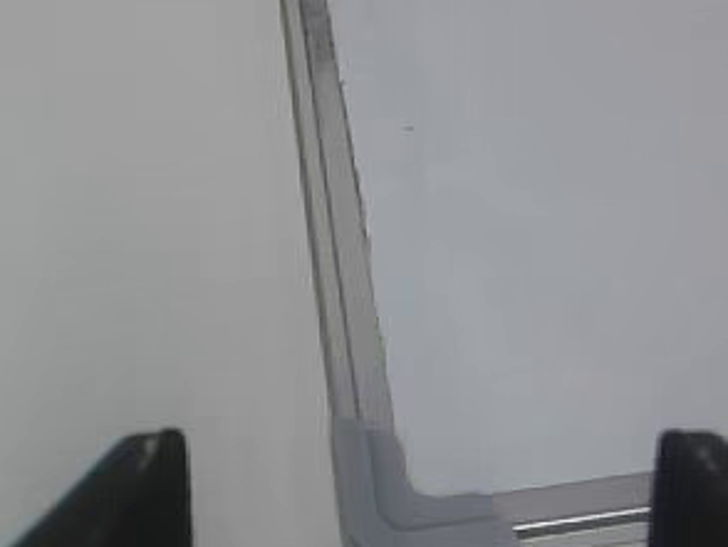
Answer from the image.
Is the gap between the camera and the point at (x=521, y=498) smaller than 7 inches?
no

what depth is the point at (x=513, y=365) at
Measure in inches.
15.3

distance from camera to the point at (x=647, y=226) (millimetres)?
418

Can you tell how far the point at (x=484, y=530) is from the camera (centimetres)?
35.2

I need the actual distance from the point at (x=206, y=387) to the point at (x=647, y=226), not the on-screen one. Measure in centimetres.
15.9

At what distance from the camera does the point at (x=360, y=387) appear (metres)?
0.387

